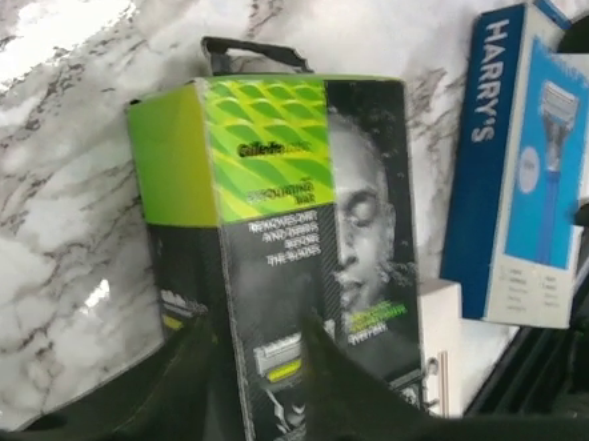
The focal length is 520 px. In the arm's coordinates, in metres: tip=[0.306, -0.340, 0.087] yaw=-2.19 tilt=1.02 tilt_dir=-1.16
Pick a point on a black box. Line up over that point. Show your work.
Black box: pixel (295, 187)
Spot straight below the gripper: (167, 304)
Error right in the image ≈ 0.027 m
Error up in the image ≈ 0.041 m
Image right, in the arm's axes = (cos(yaw), sin(yaw)) = (cos(-2.19), sin(-2.19)) = (-0.580, -0.814)
Image up, in the arm's axes = (-sin(yaw), cos(yaw)) = (0.814, -0.580)
Move = error right × image right + error up × image up = 0.027 × (-0.580, -0.814) + 0.041 × (0.814, -0.580) = (0.018, -0.046) m
Target = tip + move = (0.306, -0.340) + (0.018, -0.046) = (0.324, -0.386) m
Length of the move = √(0.018² + (-0.046)²) = 0.049 m
Already lined up (within 0.02 m)? 0.049 ≥ 0.02, so no
